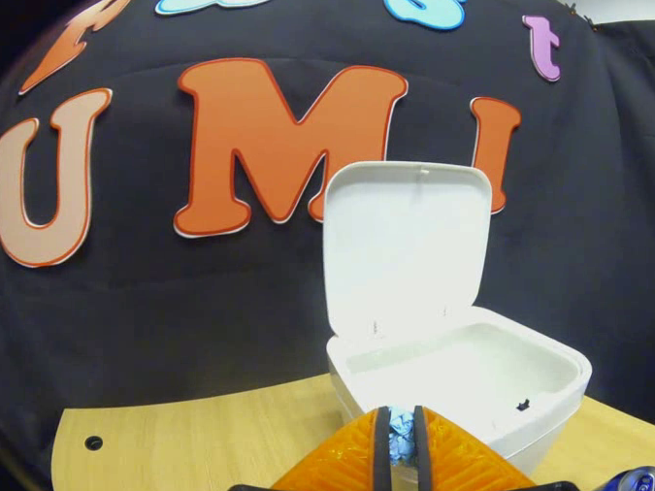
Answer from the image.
Next, the distance between the point at [508, 219] and the white desktop bin at [543, 407]. Give it in inches. Format: JSON

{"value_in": 24.0}

What's the depth of the light-blue crumpled paper at [401, 443] in this frame? Give it in inches. Format: JSON

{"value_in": 4.2}

hey which is further back, the point at [630, 390] or the white desktop bin at [543, 407]
Format: JSON

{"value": "point at [630, 390]"}

Need the farther of the point at [508, 219] and the point at [361, 369] from the camera. Format: JSON

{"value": "point at [508, 219]"}

From this vantage point, how far off is the point at [466, 298]? Give it in inches. Format: JSON

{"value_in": 14.6}

